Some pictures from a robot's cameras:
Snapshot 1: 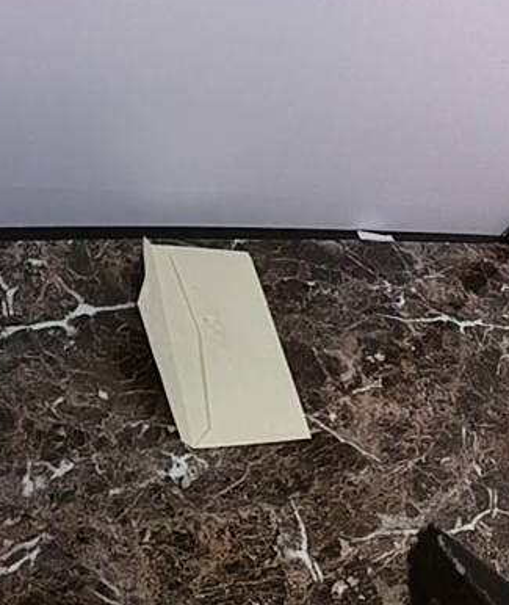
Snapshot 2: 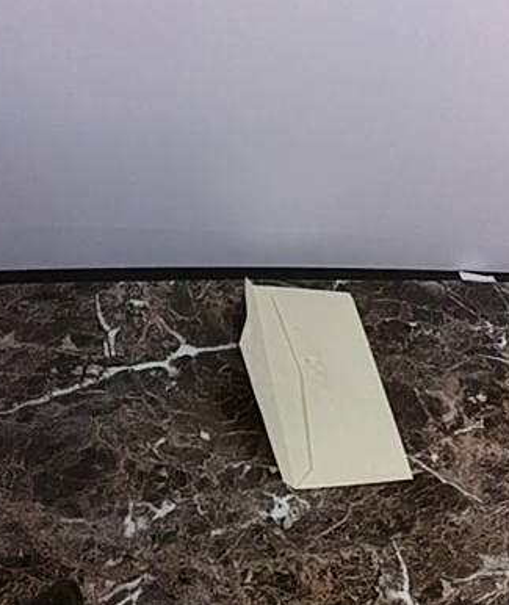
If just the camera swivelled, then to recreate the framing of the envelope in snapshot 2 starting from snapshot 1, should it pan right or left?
left
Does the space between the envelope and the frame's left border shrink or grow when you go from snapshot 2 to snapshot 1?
shrink
